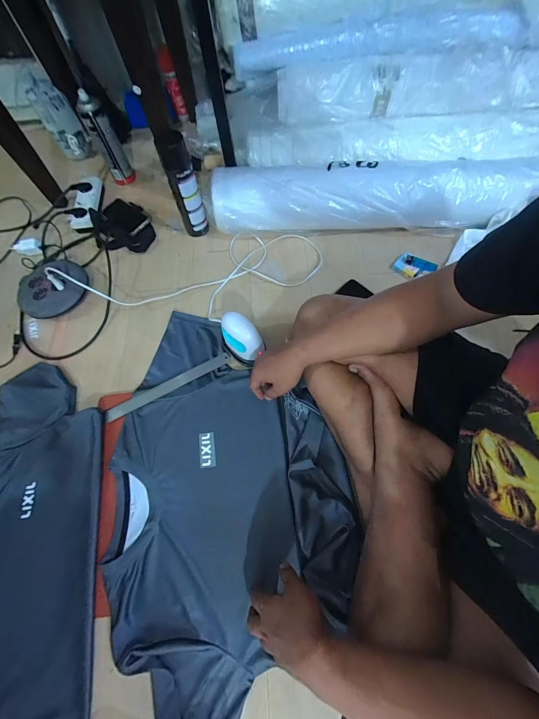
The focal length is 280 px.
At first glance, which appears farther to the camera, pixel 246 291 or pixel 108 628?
pixel 246 291

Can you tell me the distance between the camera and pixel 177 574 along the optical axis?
0.480m

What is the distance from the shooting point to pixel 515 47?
638mm

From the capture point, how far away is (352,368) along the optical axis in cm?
51.3

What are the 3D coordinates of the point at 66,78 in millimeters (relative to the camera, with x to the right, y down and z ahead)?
(-669, -927, 935)

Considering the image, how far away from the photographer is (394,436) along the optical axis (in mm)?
465

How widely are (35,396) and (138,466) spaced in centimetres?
28.6

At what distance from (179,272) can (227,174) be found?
0.888 feet

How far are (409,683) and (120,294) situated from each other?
0.848 metres

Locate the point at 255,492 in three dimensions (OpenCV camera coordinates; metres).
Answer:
(-0.026, 0.250, 0.535)

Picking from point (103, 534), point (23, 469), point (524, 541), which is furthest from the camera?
point (23, 469)

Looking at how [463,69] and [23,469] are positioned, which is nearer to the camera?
[23,469]

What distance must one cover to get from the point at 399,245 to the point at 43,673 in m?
1.107

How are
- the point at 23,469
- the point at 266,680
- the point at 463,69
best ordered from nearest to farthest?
the point at 266,680, the point at 23,469, the point at 463,69

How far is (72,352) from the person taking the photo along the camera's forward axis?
26.47 inches

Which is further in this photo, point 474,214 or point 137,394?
point 474,214

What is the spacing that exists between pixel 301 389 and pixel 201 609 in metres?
0.410

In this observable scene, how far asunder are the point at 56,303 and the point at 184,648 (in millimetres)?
727

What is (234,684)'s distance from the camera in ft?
1.406

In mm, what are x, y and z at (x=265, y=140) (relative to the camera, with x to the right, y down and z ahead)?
(-10, -582, 755)

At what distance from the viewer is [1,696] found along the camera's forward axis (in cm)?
42.3

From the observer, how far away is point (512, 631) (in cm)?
32.0

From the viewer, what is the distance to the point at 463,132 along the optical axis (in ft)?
2.313
